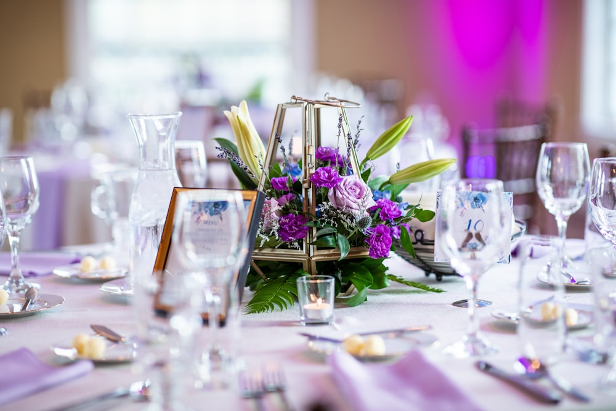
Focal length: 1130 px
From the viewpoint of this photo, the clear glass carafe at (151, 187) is 1.60 m away.
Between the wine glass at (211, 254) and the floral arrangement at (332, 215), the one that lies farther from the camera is the floral arrangement.
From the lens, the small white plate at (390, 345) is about 1.36 m away.
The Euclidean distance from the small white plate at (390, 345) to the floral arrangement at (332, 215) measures 0.24 m.
